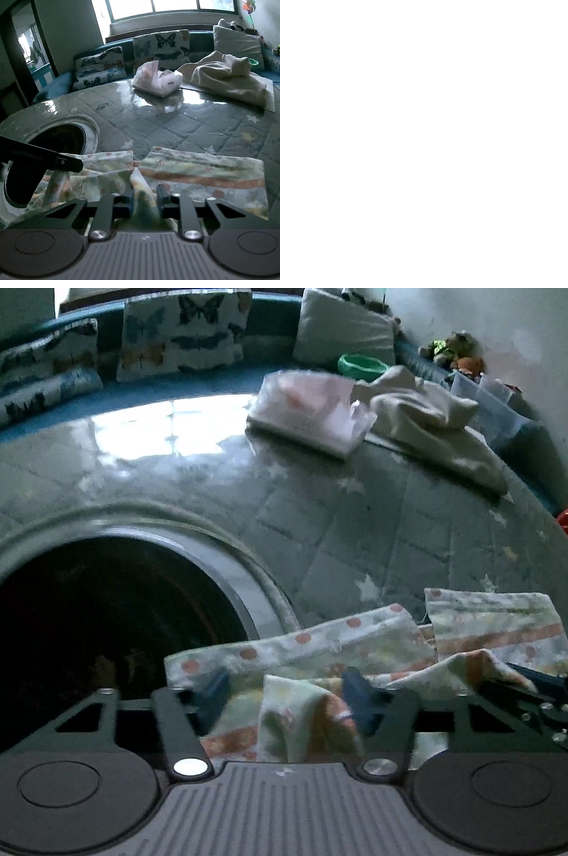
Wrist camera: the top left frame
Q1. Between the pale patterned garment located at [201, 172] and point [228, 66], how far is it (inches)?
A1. 12.4 in

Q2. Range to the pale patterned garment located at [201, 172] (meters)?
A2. 0.188 m

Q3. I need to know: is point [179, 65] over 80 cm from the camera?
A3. yes

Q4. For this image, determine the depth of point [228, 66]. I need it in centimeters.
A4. 33.7 cm

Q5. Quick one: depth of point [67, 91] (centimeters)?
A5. 159.7 cm

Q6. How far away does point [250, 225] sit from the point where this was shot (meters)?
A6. 0.049 m

